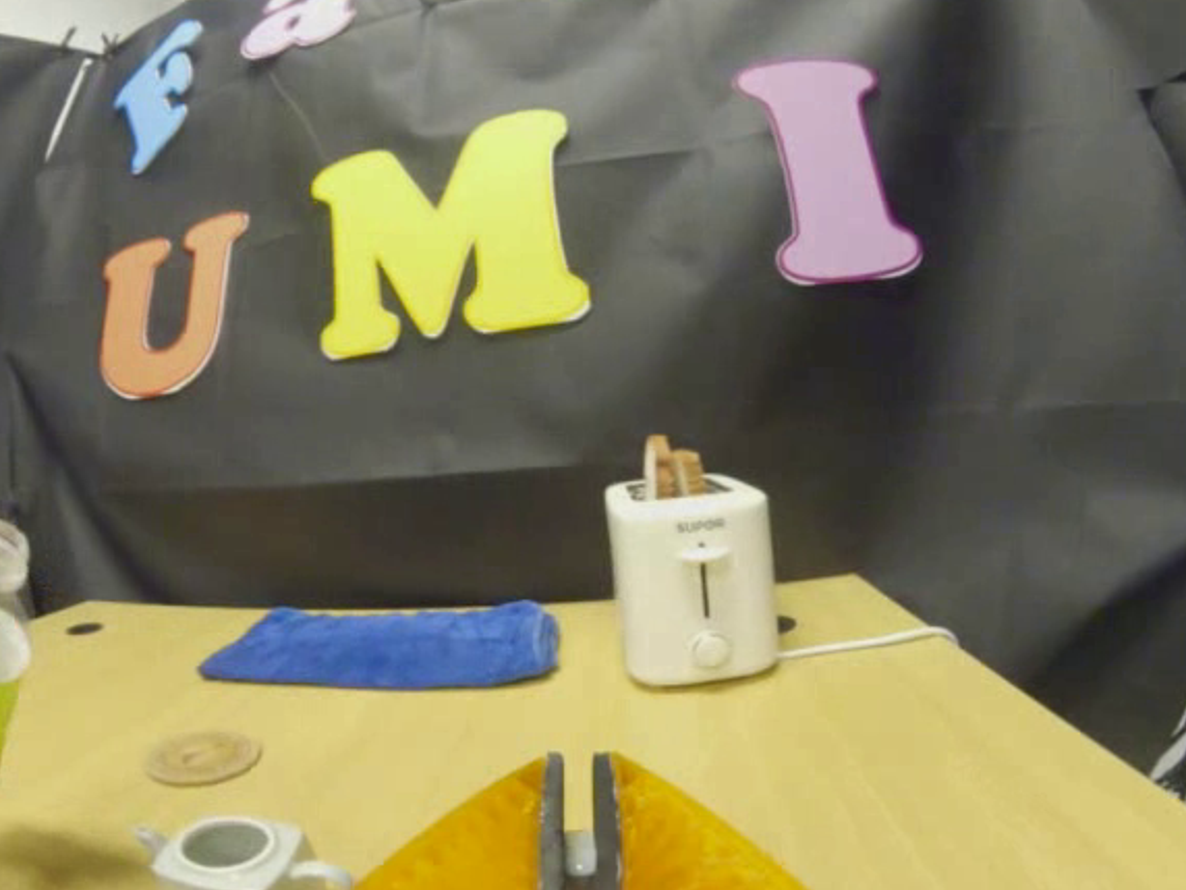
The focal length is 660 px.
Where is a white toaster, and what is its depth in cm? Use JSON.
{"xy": [689, 540], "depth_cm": 48.7}
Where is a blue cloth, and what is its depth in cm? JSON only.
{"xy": [392, 650], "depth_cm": 59.4}
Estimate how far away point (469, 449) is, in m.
0.757
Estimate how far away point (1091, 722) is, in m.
0.546
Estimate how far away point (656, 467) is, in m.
0.596
